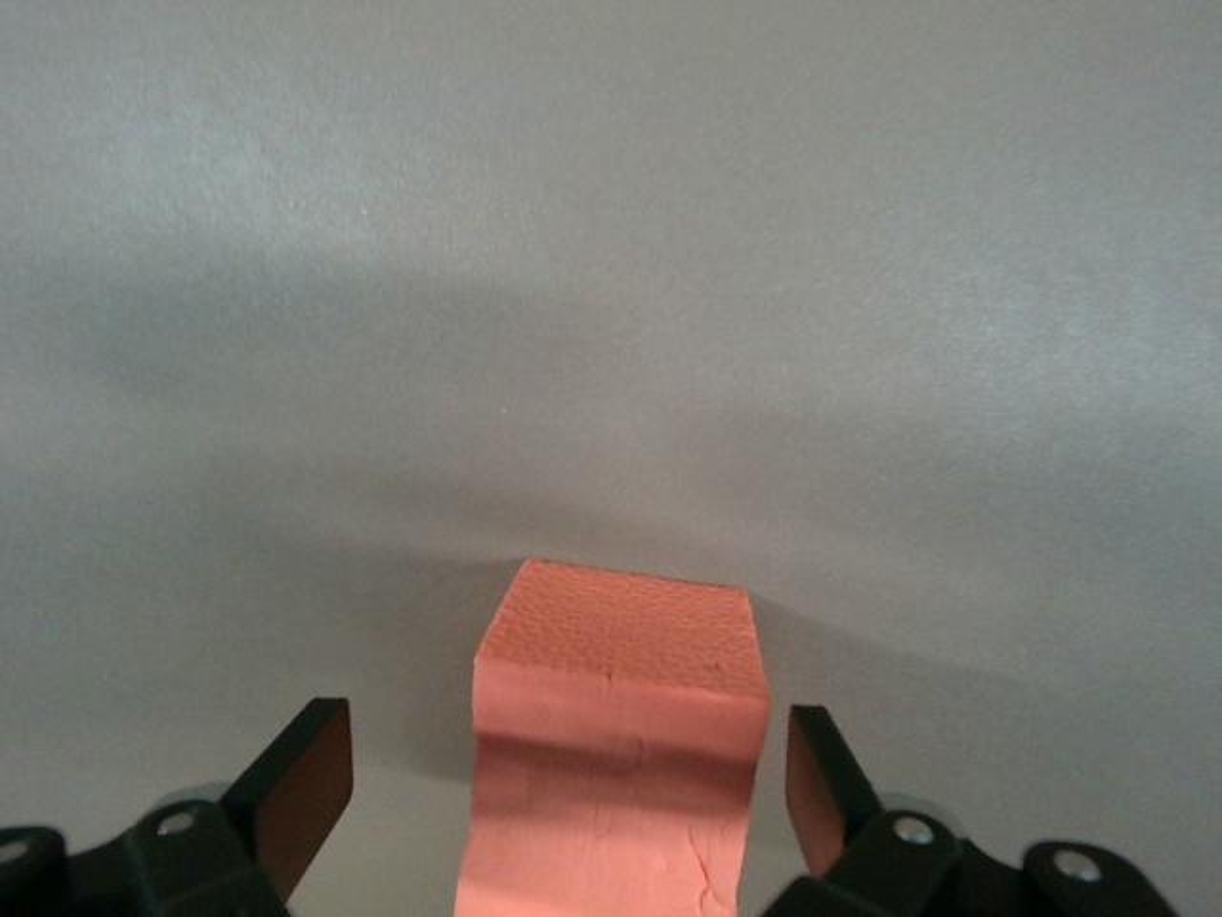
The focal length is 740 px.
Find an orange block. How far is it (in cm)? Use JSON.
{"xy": [621, 686], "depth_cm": 13.8}
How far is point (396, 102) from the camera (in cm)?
17.5
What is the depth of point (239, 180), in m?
0.182
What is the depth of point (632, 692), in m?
0.138
